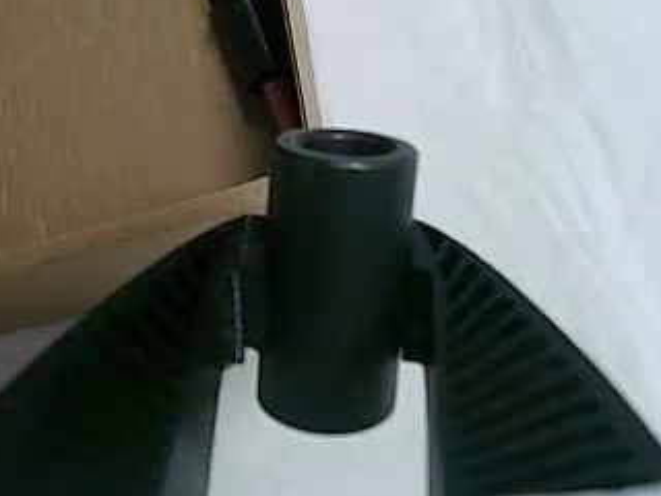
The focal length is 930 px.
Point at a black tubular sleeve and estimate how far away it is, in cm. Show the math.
Location: (343, 209)
Opposite edges: (315, 433), (348, 129)
Span in pixels = √((348 - 315)² + (433 - 129)²) = 306 px
Physical span ≈ 4.4 cm
Depth = focal length · physical span / span in pixels = 930 · 4.4 / 306 = 13.4 cm
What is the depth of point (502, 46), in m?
0.29
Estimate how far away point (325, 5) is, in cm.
30.4
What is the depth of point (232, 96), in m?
0.30
